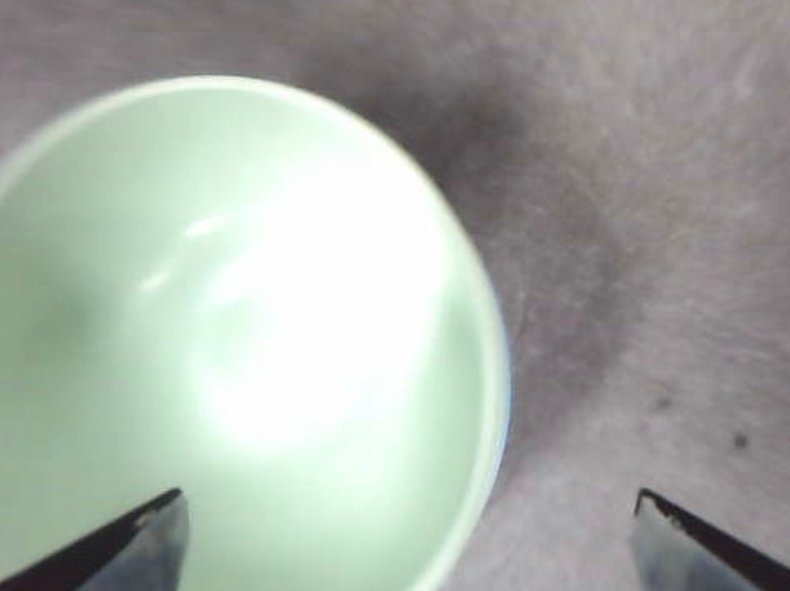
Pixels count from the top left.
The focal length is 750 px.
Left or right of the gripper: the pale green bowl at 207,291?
left

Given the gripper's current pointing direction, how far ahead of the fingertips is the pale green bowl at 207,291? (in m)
0.117 m

